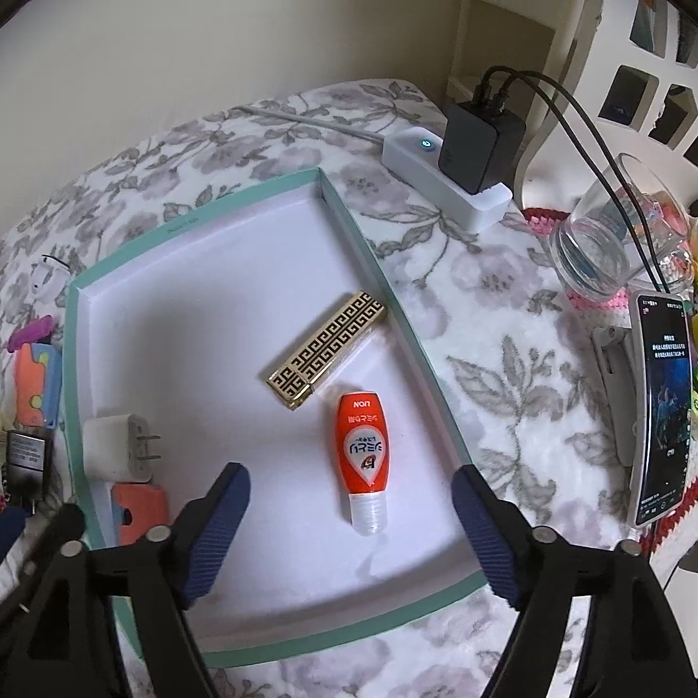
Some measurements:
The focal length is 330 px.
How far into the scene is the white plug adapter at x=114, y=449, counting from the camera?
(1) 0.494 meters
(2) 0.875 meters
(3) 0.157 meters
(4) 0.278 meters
3
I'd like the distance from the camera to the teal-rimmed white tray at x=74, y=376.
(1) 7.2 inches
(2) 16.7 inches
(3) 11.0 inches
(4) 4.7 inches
1
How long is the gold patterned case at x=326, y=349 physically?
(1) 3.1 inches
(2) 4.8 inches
1
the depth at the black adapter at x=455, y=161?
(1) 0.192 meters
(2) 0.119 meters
1
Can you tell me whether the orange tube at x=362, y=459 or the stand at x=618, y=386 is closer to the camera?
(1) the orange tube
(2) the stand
1
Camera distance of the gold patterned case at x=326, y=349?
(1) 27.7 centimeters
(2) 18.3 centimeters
2
